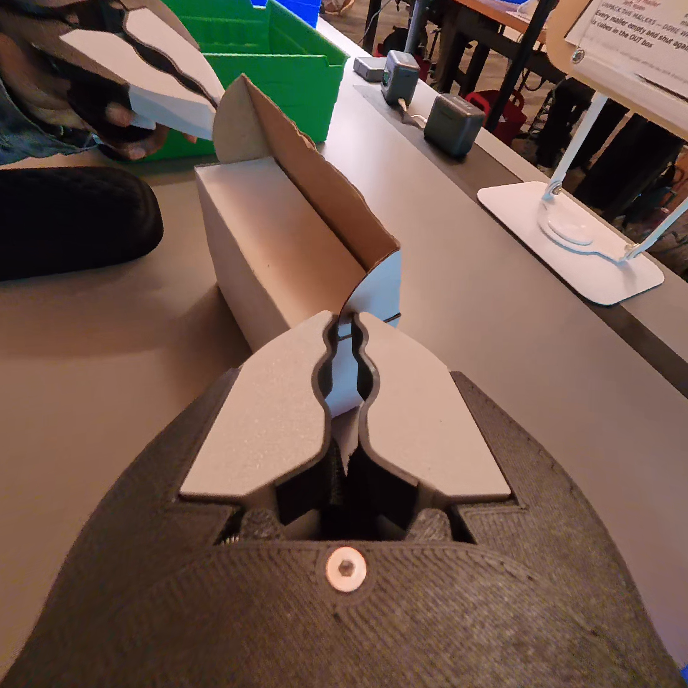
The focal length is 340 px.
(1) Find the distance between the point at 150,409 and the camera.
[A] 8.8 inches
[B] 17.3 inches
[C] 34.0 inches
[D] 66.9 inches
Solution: [A]
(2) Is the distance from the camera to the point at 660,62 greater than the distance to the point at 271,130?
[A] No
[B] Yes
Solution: [B]
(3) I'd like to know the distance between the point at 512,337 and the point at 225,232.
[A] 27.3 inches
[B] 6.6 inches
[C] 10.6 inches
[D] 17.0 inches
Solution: [C]
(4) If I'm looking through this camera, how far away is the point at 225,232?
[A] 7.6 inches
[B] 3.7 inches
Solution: [A]
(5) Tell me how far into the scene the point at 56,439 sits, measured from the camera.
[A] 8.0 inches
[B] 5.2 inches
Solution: [A]
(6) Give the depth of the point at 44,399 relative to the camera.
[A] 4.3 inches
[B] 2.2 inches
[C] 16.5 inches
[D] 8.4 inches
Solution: [D]
